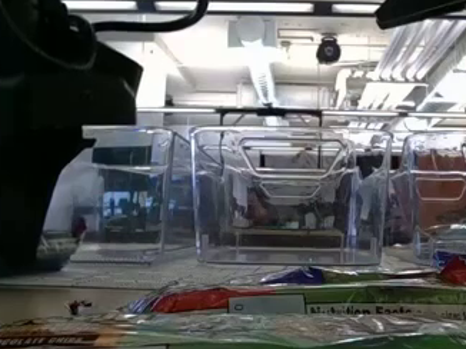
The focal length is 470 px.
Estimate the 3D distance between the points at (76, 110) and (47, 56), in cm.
8.2
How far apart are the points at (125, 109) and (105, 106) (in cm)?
1.0
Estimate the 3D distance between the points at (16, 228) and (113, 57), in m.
0.111
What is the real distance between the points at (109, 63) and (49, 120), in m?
0.105
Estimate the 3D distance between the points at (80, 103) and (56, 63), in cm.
1.8
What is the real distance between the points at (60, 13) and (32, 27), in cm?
2.2
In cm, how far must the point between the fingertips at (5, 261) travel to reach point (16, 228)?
3.8
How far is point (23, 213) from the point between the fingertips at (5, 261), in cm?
4.4
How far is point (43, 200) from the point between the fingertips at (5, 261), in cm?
4.9
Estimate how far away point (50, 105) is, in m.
0.182
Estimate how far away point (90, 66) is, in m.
0.199
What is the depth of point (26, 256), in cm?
24.4
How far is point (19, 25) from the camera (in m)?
0.231
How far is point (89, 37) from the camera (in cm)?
26.7
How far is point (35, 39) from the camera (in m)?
0.240
